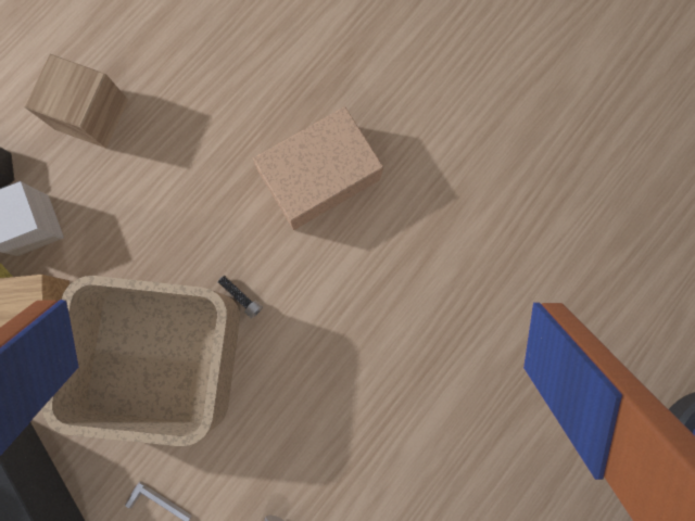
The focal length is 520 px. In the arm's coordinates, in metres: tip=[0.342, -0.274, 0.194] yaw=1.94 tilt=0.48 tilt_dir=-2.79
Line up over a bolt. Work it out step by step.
Bolt: pixel (240, 297)
Where the gripper would land: (321, 333)
Gap right in the picture ≈ -0.060 m
Gap up in the picture ≈ 0.025 m
Picture right, in the arm's axes = (cos(yaw), sin(yaw)) = (cos(1.94), sin(1.94)) = (-0.361, 0.933)
Picture up, in the arm's axes = (-sin(yaw), cos(yaw)) = (-0.933, -0.361)
Move = gap right × picture right + gap up × picture up = -0.060 × (-0.361, 0.933) + 0.025 × (-0.933, -0.361) = (-0.002, -0.065) m
Goal = tip + move = (0.342, -0.274) + (-0.002, -0.065) = (0.340, -0.339) m
Length of the move = √((-0.002)² + (-0.065)²) = 0.065 m
Lined up already (within 0.02 m)? 0.065 ≥ 0.02, so no
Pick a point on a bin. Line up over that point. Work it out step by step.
Bin: pixel (147, 361)
Where the gripper would land: (321, 333)
Gap right in the picture ≈ -0.126 m
Gap up in the picture ≈ -0.022 m
Picture right, in the arm's axes = (cos(yaw), sin(yaw)) = (cos(1.94), sin(1.94)) = (-0.361, 0.933)
Picture up, in the arm's axes = (-sin(yaw), cos(yaw)) = (-0.933, -0.361)
Move = gap right × picture right + gap up × picture up = -0.126 × (-0.361, 0.933) + (-0.022) × (-0.933, -0.361) = (0.066, -0.110) m
Goal = tip + move = (0.342, -0.274) + (0.066, -0.110) = (0.408, -0.384) m
Length of the move = √(0.066² + (-0.110)²) = 0.128 m
Lined up already (within 0.02 m)? 0.128 ≥ 0.02, so no
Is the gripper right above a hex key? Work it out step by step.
Hex key: pixel (158, 499)
Where the gripper would land: (321, 333)
Gap right in the picture ≈ -0.113 m
Gap up in the picture ≈ -0.116 m
Picture right, in the arm's axes = (cos(yaw), sin(yaw)) = (cos(1.94), sin(1.94)) = (-0.361, 0.933)
Picture up, in the arm's axes = (-sin(yaw), cos(yaw)) = (-0.933, -0.361)
Move = gap right × picture right + gap up × picture up = -0.113 × (-0.361, 0.933) + (-0.116) × (-0.933, -0.361) = (0.149, -0.064) m
Goal = tip + move = (0.342, -0.274) + (0.149, -0.064) = (0.491, -0.338) m
Length of the move = √(0.149² + (-0.064)²) = 0.162 m
Lined up (within 0.02 m)? 0.162 ≥ 0.02, so no
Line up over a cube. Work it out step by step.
Cube: pixel (27, 292)
Where the gripper would land: (321, 333)
Gap right in the picture ≈ -0.197 m
Gap up in the picture ≈ 0.026 m
Picture right, in the arm's axes = (cos(yaw), sin(yaw)) = (cos(1.94), sin(1.94)) = (-0.361, 0.933)
Picture up, in the arm's axes = (-sin(yaw), cos(yaw)) = (-0.933, -0.361)
Move = gap right × picture right + gap up × picture up = -0.197 × (-0.361, 0.933) + 0.026 × (-0.933, -0.361) = (0.047, -0.193) m
Goal = tip + move = (0.342, -0.274) + (0.047, -0.193) = (0.389, -0.467) m
Length of the move = √(0.047² + (-0.193)²) = 0.199 m
Lined up already (within 0.02 m)? 0.199 ≥ 0.02, so no
